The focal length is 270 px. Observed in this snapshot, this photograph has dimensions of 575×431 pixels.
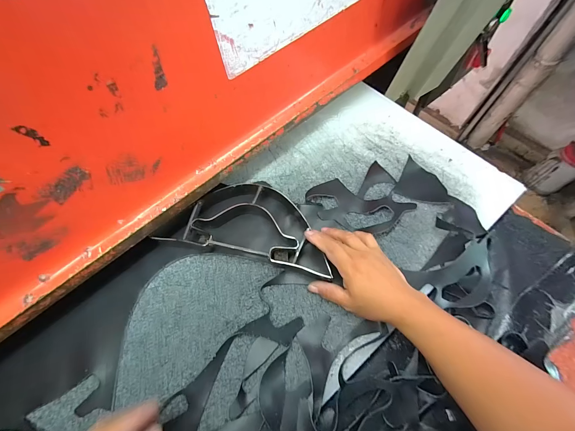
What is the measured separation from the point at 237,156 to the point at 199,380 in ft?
1.004

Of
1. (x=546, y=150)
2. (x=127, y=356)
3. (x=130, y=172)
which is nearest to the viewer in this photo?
(x=130, y=172)

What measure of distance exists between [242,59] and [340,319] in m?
0.354

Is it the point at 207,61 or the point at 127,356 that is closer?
the point at 207,61

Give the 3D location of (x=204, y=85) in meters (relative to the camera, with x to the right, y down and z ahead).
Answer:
(-0.096, -0.150, 0.309)

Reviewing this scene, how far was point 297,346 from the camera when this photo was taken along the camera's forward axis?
1.138ft

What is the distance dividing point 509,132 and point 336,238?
1.840m

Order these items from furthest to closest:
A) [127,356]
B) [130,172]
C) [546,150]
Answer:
[546,150], [127,356], [130,172]

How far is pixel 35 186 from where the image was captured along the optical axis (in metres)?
0.259

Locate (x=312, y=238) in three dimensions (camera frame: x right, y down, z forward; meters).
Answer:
(0.033, 0.030, 0.354)

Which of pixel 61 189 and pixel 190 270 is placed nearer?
pixel 61 189

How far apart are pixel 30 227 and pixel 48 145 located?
9.9 centimetres

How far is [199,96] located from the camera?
0.312m

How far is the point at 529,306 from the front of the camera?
372mm

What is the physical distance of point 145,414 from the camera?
0.854ft

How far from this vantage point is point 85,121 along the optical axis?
0.251m

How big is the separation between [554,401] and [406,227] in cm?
23.4

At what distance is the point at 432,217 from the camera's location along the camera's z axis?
1.359 ft

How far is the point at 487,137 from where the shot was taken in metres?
1.640

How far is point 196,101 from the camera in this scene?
31.5cm

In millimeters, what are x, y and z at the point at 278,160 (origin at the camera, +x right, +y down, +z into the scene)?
(-16, -100, 480)

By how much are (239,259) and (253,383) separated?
0.535ft

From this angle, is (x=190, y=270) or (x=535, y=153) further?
(x=535, y=153)
